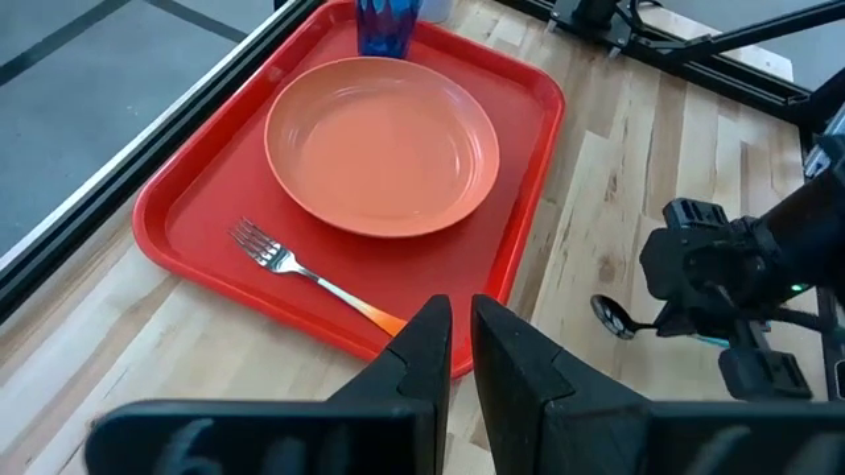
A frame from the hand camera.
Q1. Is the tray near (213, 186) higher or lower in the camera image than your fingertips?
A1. The tray near (213, 186) is higher in the camera image.

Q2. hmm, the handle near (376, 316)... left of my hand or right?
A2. Left, that's it.

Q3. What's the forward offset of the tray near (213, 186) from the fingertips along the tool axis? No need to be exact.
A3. The tray near (213, 186) is 33 centimeters ahead.

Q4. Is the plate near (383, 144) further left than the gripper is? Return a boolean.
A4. true

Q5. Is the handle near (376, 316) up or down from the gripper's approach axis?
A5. You'd move down.

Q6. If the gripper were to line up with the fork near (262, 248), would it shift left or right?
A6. Left, judging by the image.

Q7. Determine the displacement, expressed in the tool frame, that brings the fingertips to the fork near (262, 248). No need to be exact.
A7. Go 17 centimeters to the left, 9 centimeters down and 28 centimeters forward.

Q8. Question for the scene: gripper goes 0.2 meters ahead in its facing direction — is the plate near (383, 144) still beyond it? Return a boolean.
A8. true

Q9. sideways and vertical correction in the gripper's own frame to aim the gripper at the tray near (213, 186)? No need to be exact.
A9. In the gripper's own frame, pointing the fingers straight at the tray near (213, 186) calls for a shift of 23 centimeters to the left and 4 centimeters down.

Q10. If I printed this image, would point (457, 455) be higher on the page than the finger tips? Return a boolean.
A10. False.

